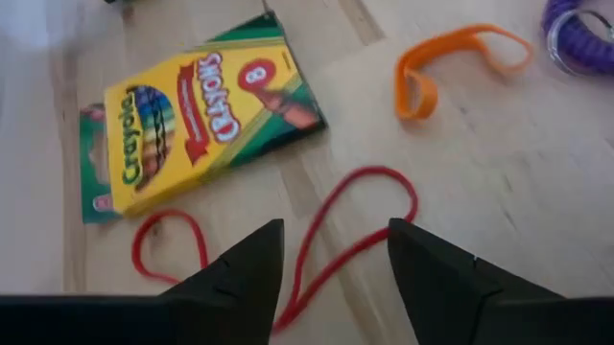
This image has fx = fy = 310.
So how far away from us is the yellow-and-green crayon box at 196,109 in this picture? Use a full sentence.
From where the picture was taken, the yellow-and-green crayon box at 196,109 is about 13.9 cm away.
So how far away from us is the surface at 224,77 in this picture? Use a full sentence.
From where the picture was taken, the surface at 224,77 is about 14.2 cm away.
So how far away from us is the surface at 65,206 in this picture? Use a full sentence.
From where the picture was taken, the surface at 65,206 is about 15.2 cm away.
